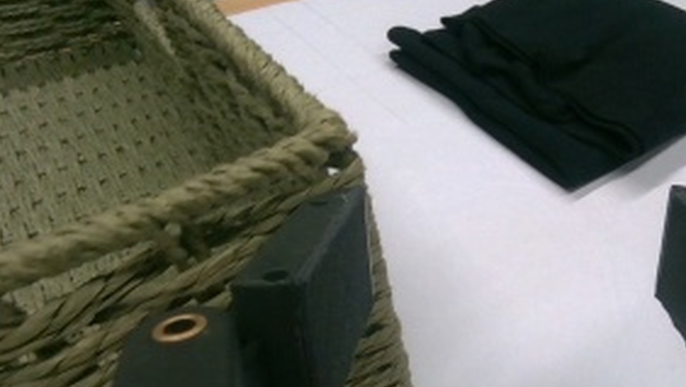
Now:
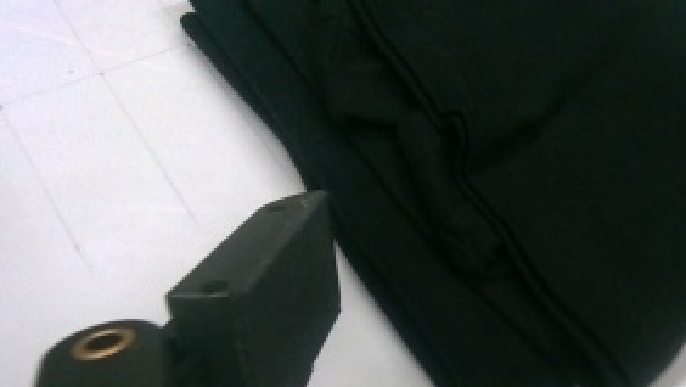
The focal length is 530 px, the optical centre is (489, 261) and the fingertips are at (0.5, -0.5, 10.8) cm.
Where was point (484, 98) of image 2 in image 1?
[550, 52]
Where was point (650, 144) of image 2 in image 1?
[645, 69]
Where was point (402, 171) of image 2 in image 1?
[512, 87]
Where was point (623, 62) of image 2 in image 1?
[624, 40]
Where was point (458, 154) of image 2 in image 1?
[540, 73]
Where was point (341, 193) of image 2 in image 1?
[482, 99]
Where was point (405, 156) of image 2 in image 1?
[513, 80]
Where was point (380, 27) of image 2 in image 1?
[494, 31]
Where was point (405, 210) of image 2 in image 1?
[515, 101]
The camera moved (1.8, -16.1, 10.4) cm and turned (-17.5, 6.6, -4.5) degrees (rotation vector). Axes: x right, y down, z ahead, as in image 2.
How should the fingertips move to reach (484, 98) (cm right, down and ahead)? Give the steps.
Same point in image 1: (550, 52)
Lens distortion: small
With the camera's turn undone = (550, 52) rotated by (17.5, -6.6, 4.5) degrees = (520, -161)
Parallax in y = -161 - 98 = -259 px
Pixels from centre = -161 - 261 = -422 px
Depth = (focal length * move down - pixels from centre * move ahead) / parallax = (530 * (-16.1) - (-422) * 10.4) / (-259) = (-8533 - (-4388.8)) / (-259) = -4144.2 / (-259) = 16.0 cm
Right of the camera = (x - centre x) * depth / focal length = (484 - 489) * 16.0 / 530 = -0.2 cm
Down from the camera = (y - centre y) * depth / focal length = (98 - 261) * 16.0 / 530 = -4.9 cm
Offset = (right, down, depth) - fingertips = (-0.2, -4.9, 16.0) - (0.5, -0.5, 10.8) = (-0.7, -4.4, 5.2) cm
Between the fingers? no
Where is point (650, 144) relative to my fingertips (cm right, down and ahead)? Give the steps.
Same point in image 1: (645, 69)
Lens distortion: small
With the camera's turn undone = (645, 69) rotated by (17.5, -6.6, 4.5) degrees = (625, -120)
Parallax in y = -120 - 144 = -264 px
Pixels from centre = -120 - 261 = -381 px
Depth = (focal length * move down - pixels from centre * move ahead) / parallax = (530 * (-16.1) - (-381) * 10.4) / (-264) = (-8533 - (-3962.4)) / (-264) = -4570.6 / (-264) = 17.3 cm
Right of the camera = (x - centre x) * depth / focal length = (650 - 489) * 17.3 / 530 = 5.3 cm
Down from the camera = (y - centre y) * depth / focal length = (144 - 261) * 17.3 / 530 = -3.8 cm
Offset = (right, down, depth) - fingertips = (5.3, -3.8, 17.3) - (0.5, -0.5, 10.8) = (4.8, -3.3, 6.5) cm
Between the fingers? no
